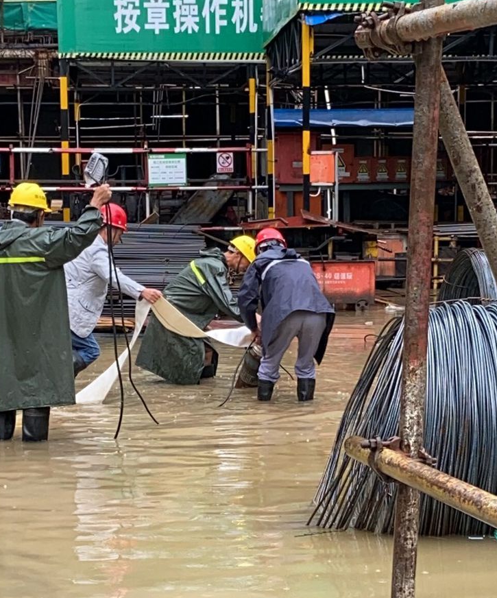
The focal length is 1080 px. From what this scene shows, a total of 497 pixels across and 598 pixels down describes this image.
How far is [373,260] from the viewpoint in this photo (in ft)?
49.0

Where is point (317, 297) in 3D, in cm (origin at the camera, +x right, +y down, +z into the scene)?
(57, -1, 895)

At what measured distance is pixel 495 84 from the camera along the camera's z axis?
2097cm

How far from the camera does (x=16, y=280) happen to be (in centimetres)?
738

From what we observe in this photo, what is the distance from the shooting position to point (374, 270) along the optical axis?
592 inches

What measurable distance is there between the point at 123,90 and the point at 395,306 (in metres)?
8.21

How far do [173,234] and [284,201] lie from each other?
14.3 ft

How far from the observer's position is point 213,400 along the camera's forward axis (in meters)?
9.24

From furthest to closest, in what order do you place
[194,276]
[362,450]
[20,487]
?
[194,276], [20,487], [362,450]

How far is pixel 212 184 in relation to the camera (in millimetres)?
20794

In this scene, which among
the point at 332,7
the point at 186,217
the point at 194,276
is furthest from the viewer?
the point at 186,217

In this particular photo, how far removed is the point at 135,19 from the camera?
58.6ft

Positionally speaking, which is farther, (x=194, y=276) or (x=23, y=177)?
(x=23, y=177)

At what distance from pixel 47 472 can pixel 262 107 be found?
637 inches

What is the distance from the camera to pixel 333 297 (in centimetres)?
1493

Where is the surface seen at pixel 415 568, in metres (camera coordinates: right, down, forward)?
(0.56, 0.90, 3.62)

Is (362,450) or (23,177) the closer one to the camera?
(362,450)

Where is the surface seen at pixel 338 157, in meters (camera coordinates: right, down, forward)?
(1.55, -2.44, 18.63)

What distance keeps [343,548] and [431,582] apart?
565mm

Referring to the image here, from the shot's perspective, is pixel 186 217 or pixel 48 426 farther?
pixel 186 217

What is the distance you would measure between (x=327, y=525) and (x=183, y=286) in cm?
495

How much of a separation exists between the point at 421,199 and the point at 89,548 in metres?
2.65

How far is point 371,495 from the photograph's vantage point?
5.37m
